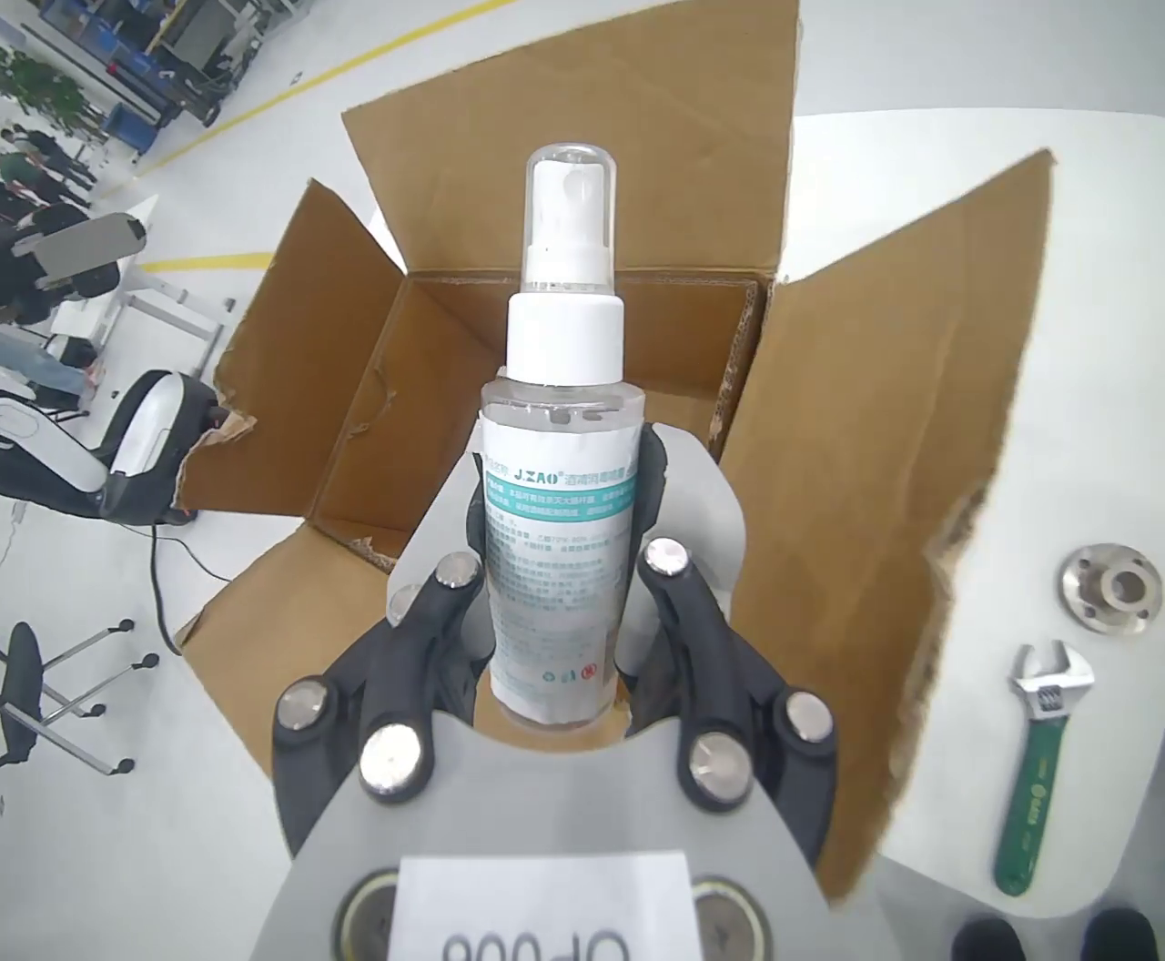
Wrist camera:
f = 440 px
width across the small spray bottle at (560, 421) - 3.6 cm
